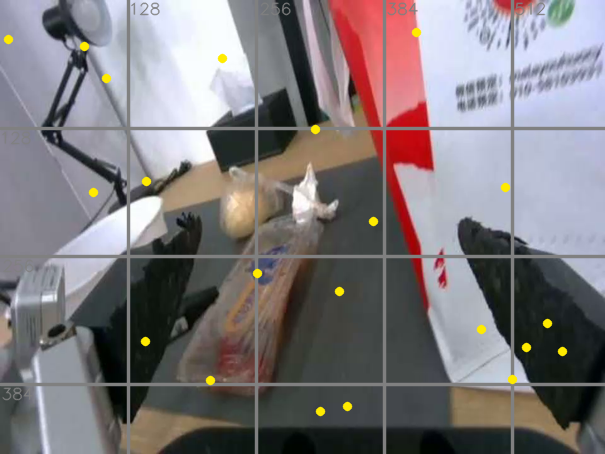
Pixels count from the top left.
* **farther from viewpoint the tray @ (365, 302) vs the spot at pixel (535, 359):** The tray @ (365, 302)
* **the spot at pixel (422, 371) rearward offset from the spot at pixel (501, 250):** 0.153 m
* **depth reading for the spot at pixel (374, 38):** 0.197 m
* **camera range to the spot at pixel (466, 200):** 0.181 m
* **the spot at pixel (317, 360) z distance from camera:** 0.295 m
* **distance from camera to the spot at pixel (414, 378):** 0.249 m
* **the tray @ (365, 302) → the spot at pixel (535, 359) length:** 0.239 m
